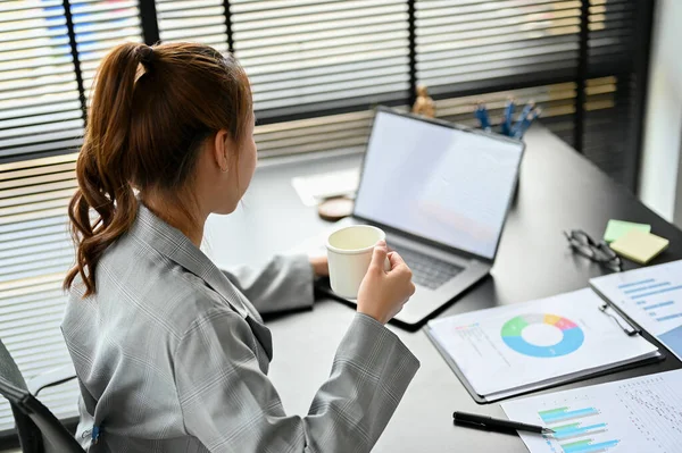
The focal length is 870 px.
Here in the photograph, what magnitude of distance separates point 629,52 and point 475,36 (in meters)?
0.49

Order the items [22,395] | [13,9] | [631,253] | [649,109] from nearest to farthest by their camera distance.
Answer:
[22,395] → [631,253] → [13,9] → [649,109]

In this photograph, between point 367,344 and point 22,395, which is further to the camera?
point 367,344

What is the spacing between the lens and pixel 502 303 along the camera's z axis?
1646mm

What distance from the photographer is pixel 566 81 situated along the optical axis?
259 centimetres

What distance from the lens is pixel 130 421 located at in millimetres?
1231

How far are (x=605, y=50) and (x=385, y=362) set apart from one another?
1676mm

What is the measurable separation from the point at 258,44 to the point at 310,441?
142 centimetres

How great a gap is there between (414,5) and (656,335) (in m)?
1.24

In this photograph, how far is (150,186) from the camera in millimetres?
1230

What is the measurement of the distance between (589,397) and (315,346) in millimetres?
484

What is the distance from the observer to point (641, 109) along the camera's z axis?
8.72 ft

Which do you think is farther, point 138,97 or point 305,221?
point 305,221

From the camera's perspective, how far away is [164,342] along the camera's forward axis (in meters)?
1.13

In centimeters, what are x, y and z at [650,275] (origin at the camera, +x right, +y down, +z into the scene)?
(60, 10, 169)

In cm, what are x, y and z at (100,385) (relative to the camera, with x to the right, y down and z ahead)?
(-35, 23, 126)

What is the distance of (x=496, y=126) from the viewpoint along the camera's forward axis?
2.54m

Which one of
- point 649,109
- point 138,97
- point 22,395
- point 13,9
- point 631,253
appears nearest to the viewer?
point 22,395

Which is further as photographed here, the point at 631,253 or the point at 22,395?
the point at 631,253

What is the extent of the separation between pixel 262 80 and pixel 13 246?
0.79 m

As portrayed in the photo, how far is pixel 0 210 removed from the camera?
2238 mm

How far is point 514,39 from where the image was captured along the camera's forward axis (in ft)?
8.20

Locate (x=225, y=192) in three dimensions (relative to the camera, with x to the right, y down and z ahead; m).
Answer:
(-0.17, -0.05, 1.27)
